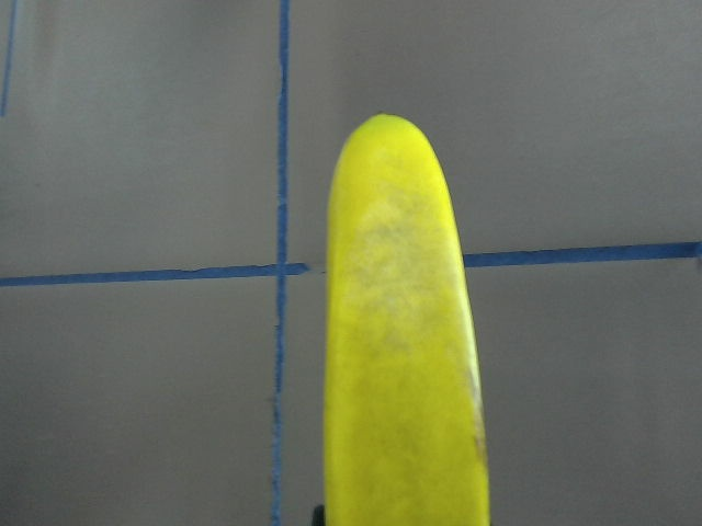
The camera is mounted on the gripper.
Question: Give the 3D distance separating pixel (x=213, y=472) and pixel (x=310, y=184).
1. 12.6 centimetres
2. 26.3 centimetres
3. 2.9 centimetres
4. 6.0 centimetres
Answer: 2. 26.3 centimetres

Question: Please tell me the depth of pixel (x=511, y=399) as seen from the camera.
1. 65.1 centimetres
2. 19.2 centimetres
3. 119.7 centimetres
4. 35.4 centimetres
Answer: 4. 35.4 centimetres

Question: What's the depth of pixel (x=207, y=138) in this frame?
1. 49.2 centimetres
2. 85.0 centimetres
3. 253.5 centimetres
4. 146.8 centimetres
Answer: 1. 49.2 centimetres

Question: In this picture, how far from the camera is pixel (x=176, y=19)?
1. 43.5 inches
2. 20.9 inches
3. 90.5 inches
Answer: 2. 20.9 inches

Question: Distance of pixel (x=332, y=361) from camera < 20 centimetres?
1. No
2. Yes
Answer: 2. Yes

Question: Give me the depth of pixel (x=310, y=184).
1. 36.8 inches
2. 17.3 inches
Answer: 2. 17.3 inches

